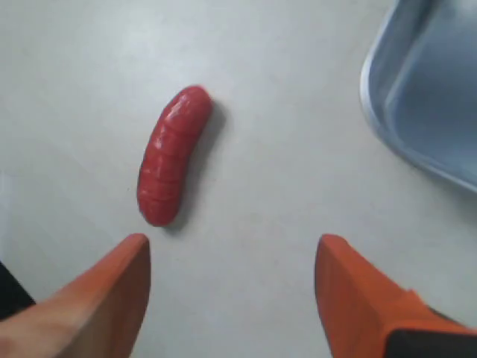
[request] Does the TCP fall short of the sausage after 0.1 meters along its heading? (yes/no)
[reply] Yes.
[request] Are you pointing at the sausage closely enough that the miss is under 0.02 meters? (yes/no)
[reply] No.
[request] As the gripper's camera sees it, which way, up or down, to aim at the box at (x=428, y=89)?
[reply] Up from the camera's view.
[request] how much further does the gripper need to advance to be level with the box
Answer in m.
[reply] Roughly 0.113 meters.
